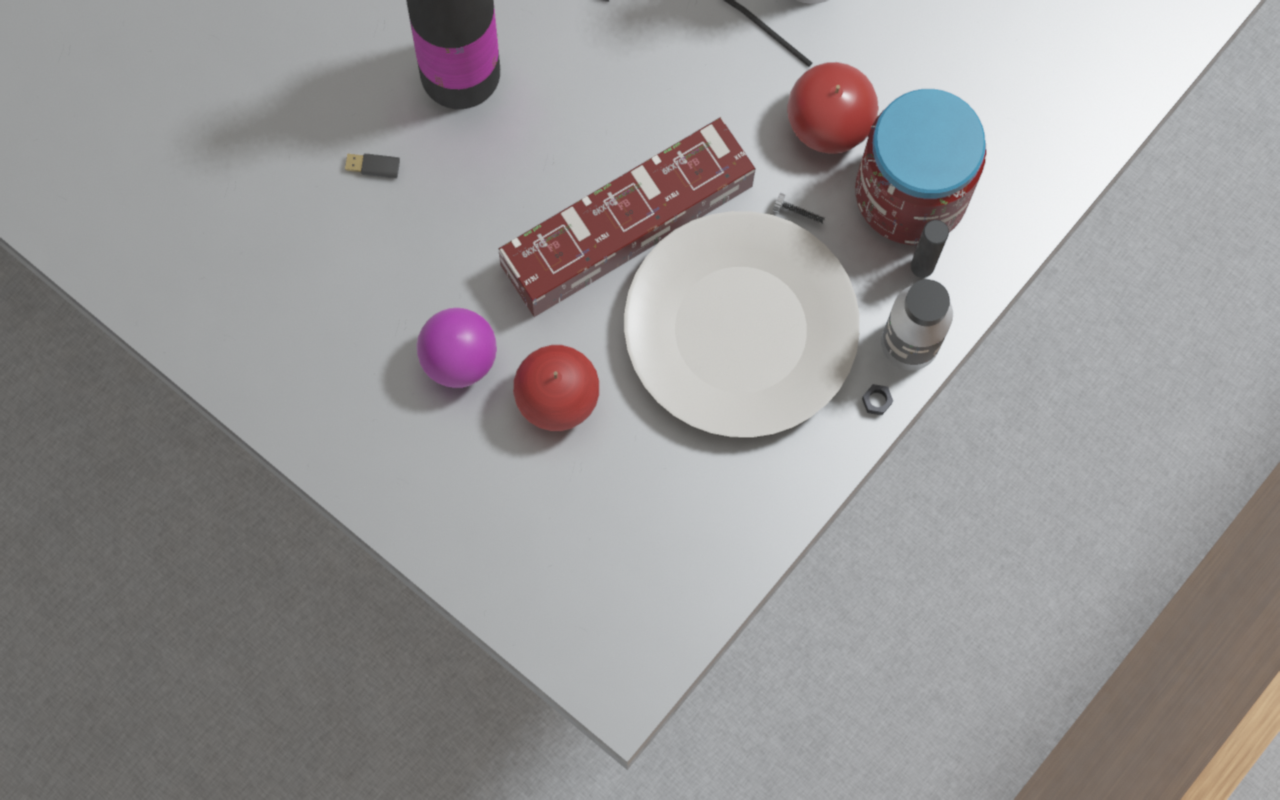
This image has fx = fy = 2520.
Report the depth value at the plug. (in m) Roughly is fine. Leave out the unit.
1.8
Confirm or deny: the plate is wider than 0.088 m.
yes
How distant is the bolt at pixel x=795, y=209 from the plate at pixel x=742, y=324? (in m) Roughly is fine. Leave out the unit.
0.1
